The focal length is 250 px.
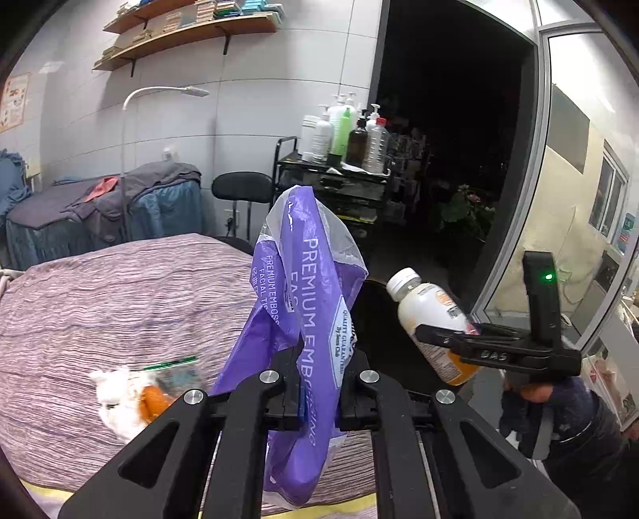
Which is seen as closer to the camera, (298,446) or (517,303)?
(298,446)

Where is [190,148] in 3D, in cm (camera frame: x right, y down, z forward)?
(-69.4, -63.7, 106.6)

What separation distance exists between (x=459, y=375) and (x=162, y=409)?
27.9 centimetres

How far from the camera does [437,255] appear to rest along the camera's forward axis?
243.9 centimetres

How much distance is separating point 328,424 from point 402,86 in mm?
3146

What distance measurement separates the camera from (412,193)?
106.92 inches

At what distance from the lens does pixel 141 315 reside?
0.248m

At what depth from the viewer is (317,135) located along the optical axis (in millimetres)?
737

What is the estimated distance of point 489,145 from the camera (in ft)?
7.657

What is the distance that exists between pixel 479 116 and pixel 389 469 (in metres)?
3.515

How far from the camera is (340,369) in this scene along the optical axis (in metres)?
0.080

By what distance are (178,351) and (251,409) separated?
0.763 feet

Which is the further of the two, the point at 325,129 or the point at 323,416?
the point at 325,129

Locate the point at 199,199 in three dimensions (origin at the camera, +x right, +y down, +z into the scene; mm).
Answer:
(-565, -319, 1019)

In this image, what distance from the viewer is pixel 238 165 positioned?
1115 millimetres

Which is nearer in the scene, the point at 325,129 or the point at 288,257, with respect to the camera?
the point at 288,257

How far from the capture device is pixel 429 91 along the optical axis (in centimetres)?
213.5
